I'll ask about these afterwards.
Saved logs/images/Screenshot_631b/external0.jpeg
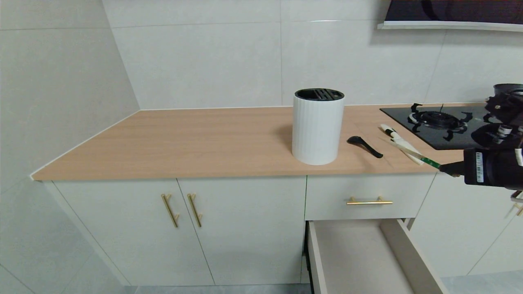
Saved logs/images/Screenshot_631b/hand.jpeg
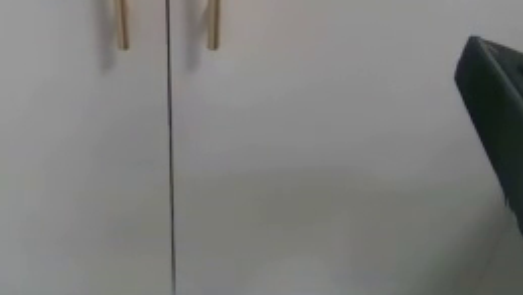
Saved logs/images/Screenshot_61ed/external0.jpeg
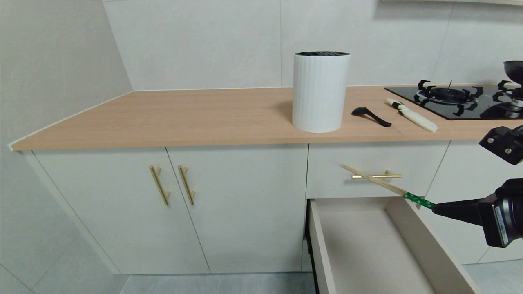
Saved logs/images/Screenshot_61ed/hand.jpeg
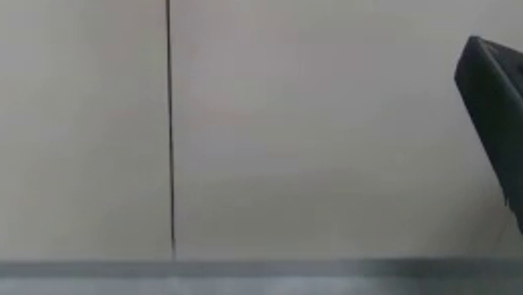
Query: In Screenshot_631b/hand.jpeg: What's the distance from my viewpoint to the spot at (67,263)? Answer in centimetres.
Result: The camera is 84.3 centimetres from the spot at (67,263).
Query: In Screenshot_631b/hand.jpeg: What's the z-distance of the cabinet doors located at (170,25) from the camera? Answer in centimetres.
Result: 60.1 centimetres from the camera.
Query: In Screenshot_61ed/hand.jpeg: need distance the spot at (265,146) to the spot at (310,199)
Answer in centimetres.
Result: Roughly 10.7 centimetres in a straight line.
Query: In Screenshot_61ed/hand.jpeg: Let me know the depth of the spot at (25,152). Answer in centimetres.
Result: The depth is 69.5 centimetres.
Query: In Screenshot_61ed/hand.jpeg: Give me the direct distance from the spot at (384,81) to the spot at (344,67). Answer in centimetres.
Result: About 4.7 centimetres, straight-line.
